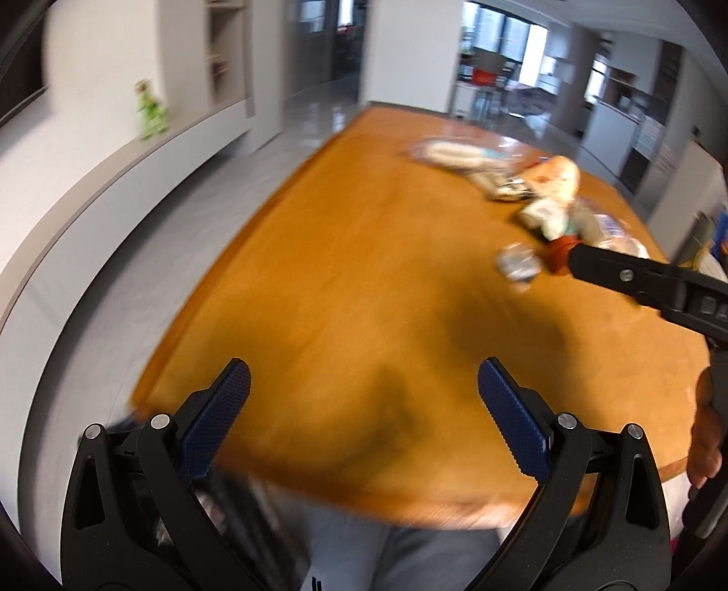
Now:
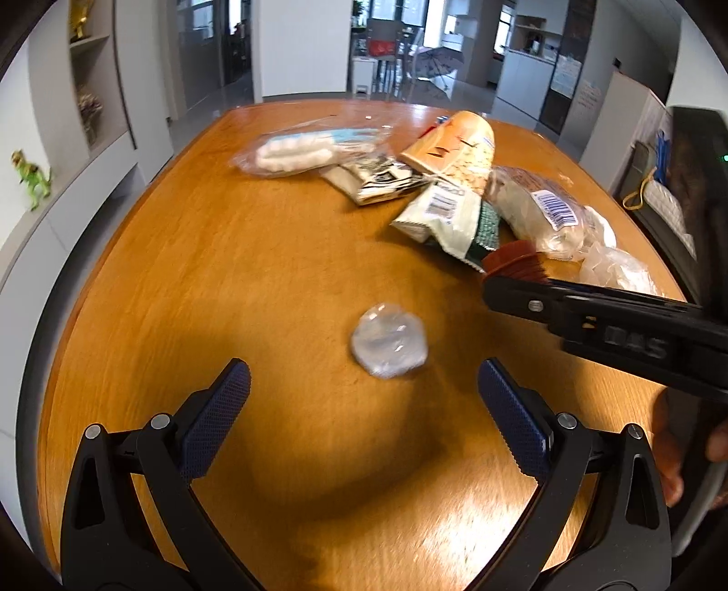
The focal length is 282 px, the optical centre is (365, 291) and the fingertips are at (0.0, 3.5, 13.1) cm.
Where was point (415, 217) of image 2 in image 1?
[533, 213]
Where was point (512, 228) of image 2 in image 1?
[580, 234]
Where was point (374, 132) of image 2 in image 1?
[506, 156]
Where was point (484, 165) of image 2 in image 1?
[569, 195]
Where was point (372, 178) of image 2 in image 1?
[504, 184]
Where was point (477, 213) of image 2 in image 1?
[564, 220]
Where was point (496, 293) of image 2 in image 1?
[583, 261]
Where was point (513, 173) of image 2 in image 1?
[587, 203]
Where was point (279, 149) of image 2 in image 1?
[445, 150]
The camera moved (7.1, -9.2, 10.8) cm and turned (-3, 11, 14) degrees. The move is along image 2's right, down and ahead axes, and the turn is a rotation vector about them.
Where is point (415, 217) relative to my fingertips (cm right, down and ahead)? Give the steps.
In image 1: (533, 213)
Lens distortion: too large to triangulate
Depth by eye: about 18.0 cm
Right of the camera: about 3.3 cm
Down from the camera: about -4.9 cm
From the fingertips = (right, down, depth) - fingertips = (3.3, -4.9, 18.0) - (0.0, 3.5, 13.1) = (3.3, -8.4, 4.9) cm
Would the fingertips close on that exact spot? no
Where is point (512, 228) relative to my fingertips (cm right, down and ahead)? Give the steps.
In image 1: (580, 234)
Lens distortion: too large to triangulate
Depth by eye: about 21.1 cm
Right of the camera: about 12.4 cm
Down from the camera: about -5.3 cm
From the fingertips = (right, down, depth) - fingertips = (12.4, -5.3, 21.1) - (0.0, 3.5, 13.1) = (12.4, -8.8, 8.0) cm
Would the fingertips close on that exact spot? no
